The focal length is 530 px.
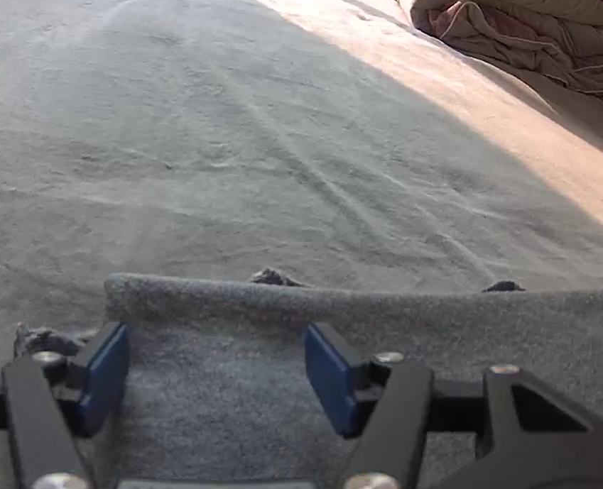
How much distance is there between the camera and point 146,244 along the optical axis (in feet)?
0.811

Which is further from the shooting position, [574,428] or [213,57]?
[213,57]

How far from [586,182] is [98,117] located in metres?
0.483

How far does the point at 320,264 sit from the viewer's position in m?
0.274

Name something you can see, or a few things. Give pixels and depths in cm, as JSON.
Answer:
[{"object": "grey knit garment", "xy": [223, 348], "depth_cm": 18.5}, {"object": "grey bed sheet", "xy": [81, 99], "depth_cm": 34.1}]

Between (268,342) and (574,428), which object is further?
(268,342)

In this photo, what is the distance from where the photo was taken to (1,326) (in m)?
0.181

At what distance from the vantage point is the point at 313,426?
0.175 metres

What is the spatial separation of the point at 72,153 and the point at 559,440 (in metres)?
0.289

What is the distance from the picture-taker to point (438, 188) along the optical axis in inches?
15.41

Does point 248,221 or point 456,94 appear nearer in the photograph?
point 248,221

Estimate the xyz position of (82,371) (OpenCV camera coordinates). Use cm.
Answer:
(-4.5, 2.7, 10.2)

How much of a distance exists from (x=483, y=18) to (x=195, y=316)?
85.9 centimetres

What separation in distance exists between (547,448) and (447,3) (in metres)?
0.939

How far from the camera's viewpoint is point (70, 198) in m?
0.255

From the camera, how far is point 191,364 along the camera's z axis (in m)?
0.176

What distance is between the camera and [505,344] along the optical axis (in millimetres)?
230

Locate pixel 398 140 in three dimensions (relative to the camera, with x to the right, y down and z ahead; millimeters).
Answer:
(83, -85, 438)
